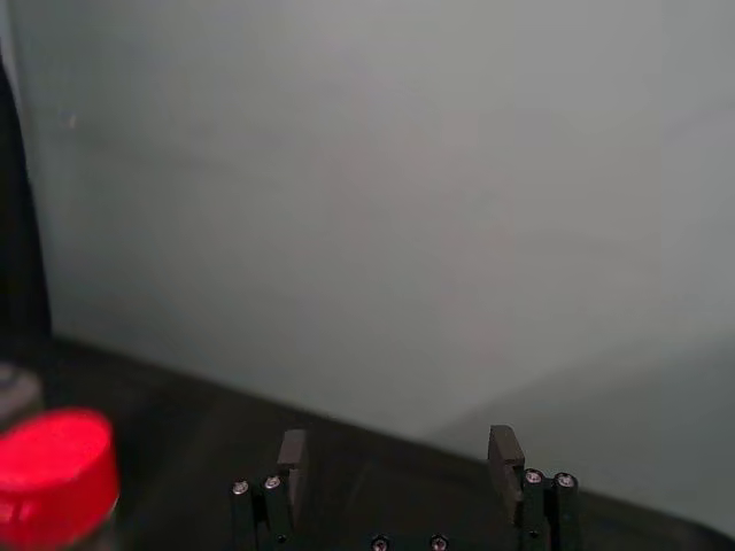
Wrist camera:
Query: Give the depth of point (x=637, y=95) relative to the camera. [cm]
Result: 52.4 centimetres
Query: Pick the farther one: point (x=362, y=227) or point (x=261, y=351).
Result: point (x=261, y=351)
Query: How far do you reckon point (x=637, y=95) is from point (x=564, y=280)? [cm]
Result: 24.0 centimetres
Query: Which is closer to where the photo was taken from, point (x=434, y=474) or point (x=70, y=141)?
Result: point (x=434, y=474)
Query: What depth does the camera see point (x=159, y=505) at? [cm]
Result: 30.9 centimetres
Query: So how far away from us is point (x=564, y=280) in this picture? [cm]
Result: 61.4 centimetres
